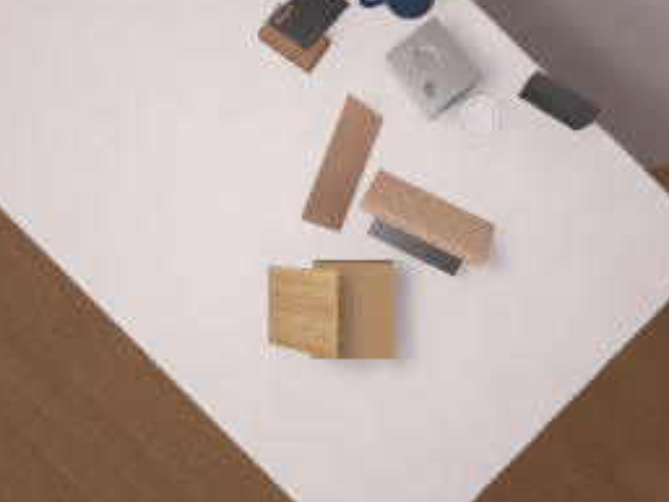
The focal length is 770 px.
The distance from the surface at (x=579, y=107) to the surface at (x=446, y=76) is 16.2 centimetres.
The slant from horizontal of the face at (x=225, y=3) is 0 degrees.
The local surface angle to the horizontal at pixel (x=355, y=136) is 66 degrees.
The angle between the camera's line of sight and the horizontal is 86 degrees.
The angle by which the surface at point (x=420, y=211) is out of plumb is 36 degrees.
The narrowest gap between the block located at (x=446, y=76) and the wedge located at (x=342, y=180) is 4.2 centimetres.
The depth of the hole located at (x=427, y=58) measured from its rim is 2.1 centimetres.
